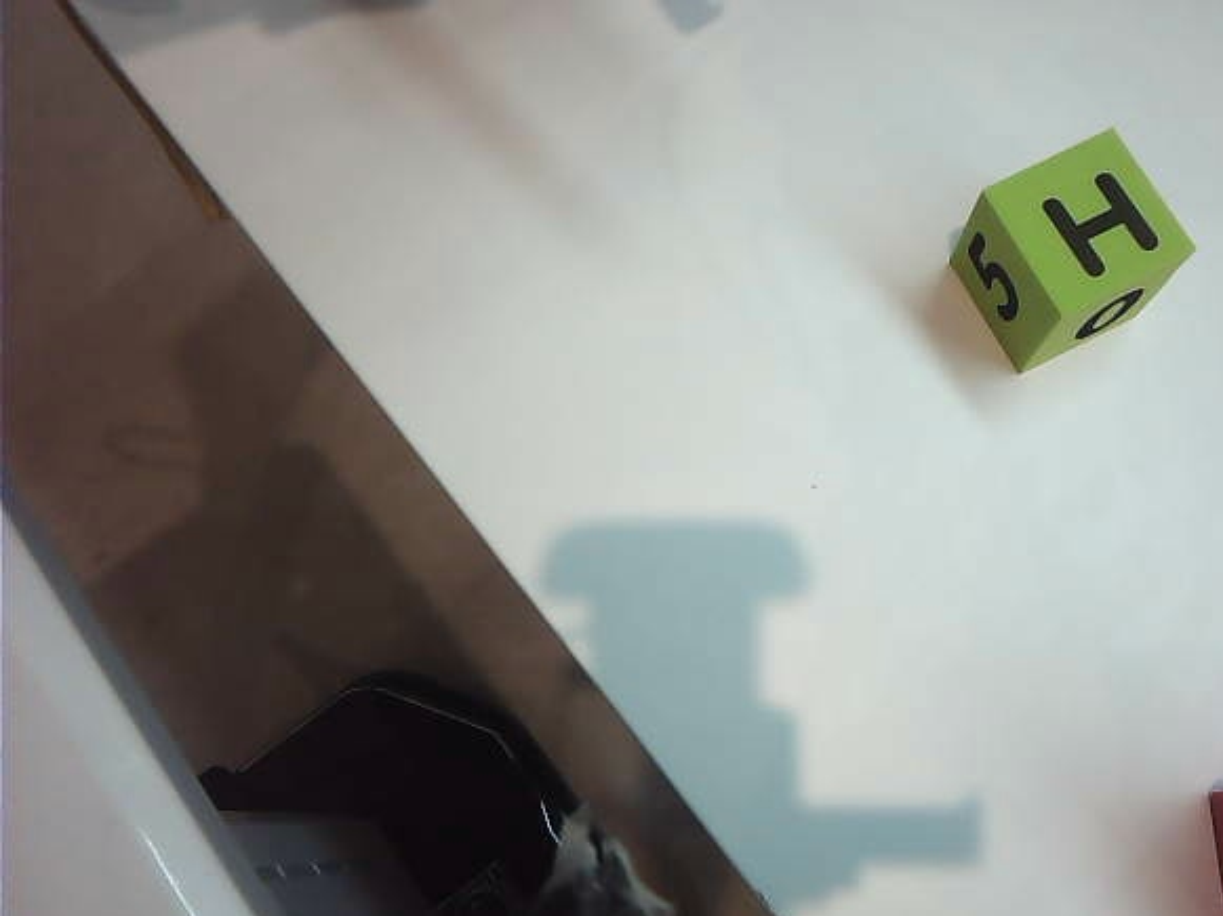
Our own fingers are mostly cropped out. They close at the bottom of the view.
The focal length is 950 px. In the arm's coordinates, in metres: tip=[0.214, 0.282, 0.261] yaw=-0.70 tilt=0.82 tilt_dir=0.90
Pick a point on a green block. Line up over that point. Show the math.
Green block: pixel (1074, 241)
Where the gripper would land: (687, 802)
Gap right in the image: about 0.123 m
Gap up in the image: about 0.178 m
Image right, in the arm's axes = (cos(yaw), sin(yaw)) = (cos(-0.70), sin(-0.70)) = (0.765, -0.644)
Image up, in the arm's axes = (-sin(yaw), cos(yaw)) = (0.644, 0.765)
Move = gap right * image right + gap up * image up = 0.123 * (0.765, -0.644) + 0.178 * (0.644, 0.765) = (0.209, 0.057) m
Goal = tip + move = (0.214, 0.282) + (0.209, 0.057) = (0.423, 0.339) m
Length of the move = sqrt(0.209^2 + 0.057^2) = 0.217 m
Lined up before moving (within 0.02 m)? 0.217 >= 0.02, so no
